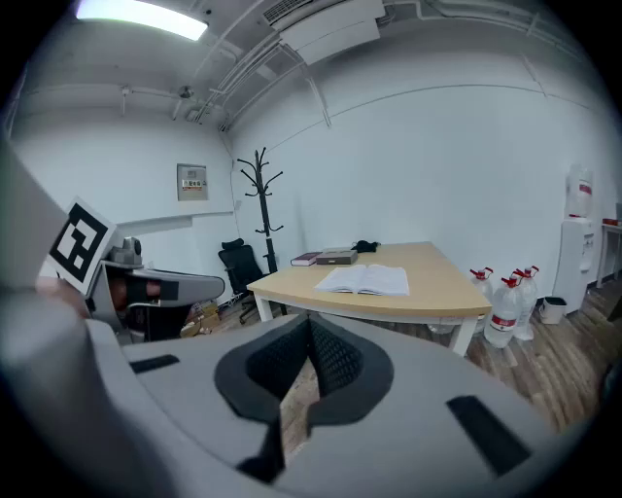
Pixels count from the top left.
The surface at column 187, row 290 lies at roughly 11.1 cm from the camera.
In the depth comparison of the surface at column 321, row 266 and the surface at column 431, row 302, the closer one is the surface at column 431, row 302.
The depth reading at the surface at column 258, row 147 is 184.7 cm.
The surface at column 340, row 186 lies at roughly 135.8 cm from the camera.
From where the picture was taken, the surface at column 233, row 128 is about 208.4 cm away.
